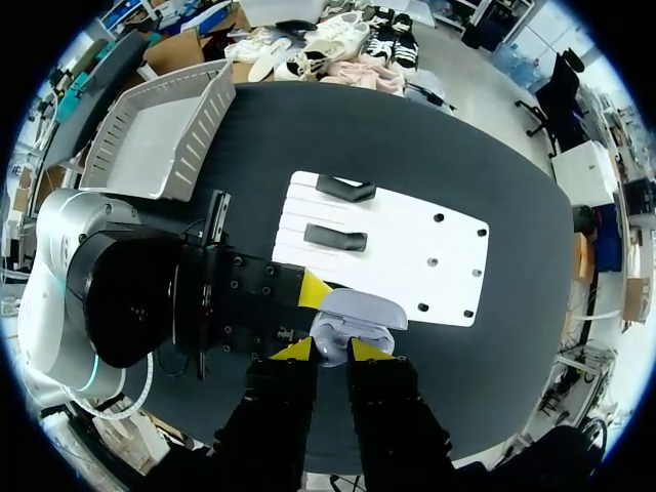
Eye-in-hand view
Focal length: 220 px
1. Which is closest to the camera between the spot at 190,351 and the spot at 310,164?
spot at 190,351
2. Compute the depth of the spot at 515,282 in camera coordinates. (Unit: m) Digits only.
0.277
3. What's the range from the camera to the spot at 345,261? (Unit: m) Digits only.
0.262
